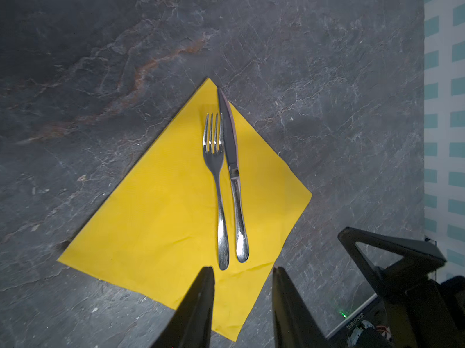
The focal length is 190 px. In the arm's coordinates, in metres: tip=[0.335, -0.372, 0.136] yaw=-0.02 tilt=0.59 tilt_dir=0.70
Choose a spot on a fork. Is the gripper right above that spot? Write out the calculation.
Fork: pixel (218, 193)
Spot straight below the gripper: (187, 210)
Offset right in the image: about 0.035 m
Offset up in the image: about 0.014 m
Image right, in the arm's axes = (cos(yaw), sin(yaw)) = (cos(-0.02), sin(-0.02)) = (1.000, -0.020)
Image up, in the arm's axes = (-sin(yaw), cos(yaw)) = (0.020, 1.000)
Move = offset right * image right + offset up * image up = 0.035 * (1.000, -0.020) + 0.014 * (0.020, 1.000) = (0.035, 0.013) m
Goal = tip + move = (0.335, -0.372) + (0.035, 0.013) = (0.370, -0.359) m
Distance to move = sqrt(0.035^2 + 0.013^2) = 0.037 m
Lined up (within 0.02 m)? 0.037 >= 0.02, so no
